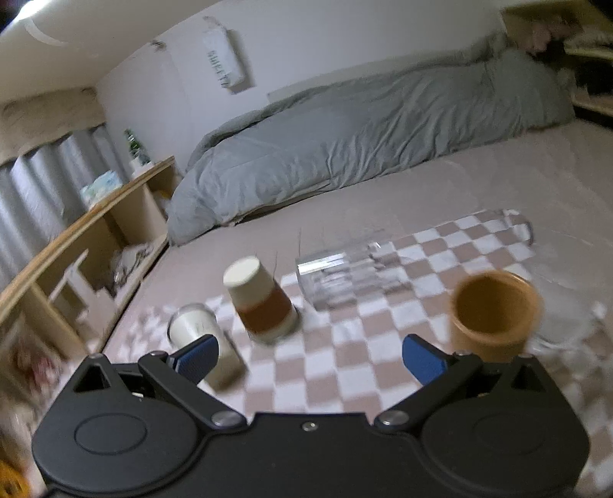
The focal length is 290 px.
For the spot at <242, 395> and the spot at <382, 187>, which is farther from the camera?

spot at <382, 187>

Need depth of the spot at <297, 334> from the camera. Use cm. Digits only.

38.2

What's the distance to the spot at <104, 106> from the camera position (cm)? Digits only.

104.8

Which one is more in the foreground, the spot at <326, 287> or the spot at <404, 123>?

spot at <326, 287>

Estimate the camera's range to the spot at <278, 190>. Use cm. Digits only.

96.6

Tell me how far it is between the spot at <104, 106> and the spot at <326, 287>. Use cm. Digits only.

160.0

